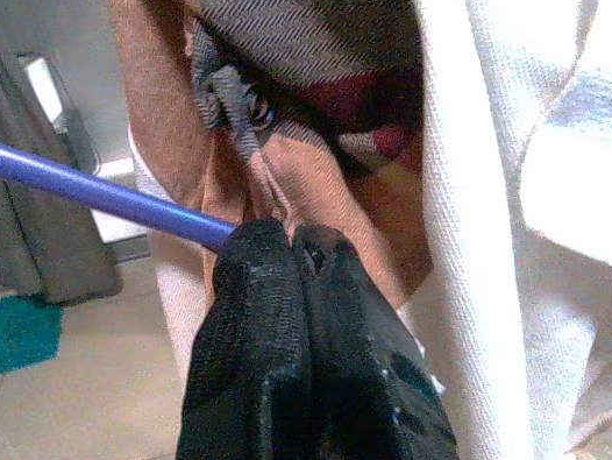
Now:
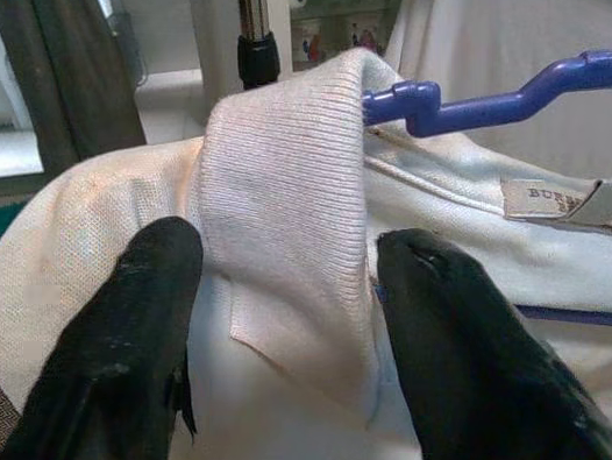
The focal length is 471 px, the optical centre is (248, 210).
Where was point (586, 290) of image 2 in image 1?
hidden
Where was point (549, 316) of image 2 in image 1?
hidden
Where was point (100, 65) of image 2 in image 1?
hidden
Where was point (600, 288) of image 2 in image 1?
hidden
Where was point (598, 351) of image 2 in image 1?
hidden
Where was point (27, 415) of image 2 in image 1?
on the gripper
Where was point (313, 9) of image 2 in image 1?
hidden
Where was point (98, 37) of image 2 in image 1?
[44, 139]
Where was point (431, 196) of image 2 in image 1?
hidden
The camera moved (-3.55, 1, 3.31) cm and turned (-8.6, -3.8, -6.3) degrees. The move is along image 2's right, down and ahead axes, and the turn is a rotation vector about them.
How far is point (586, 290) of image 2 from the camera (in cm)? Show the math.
Same point in image 1: hidden, so can't triangulate
Depth by eye: about 12.7 cm
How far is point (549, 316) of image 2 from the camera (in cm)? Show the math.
Same point in image 1: hidden, so can't triangulate
Depth by eye: about 13.2 cm
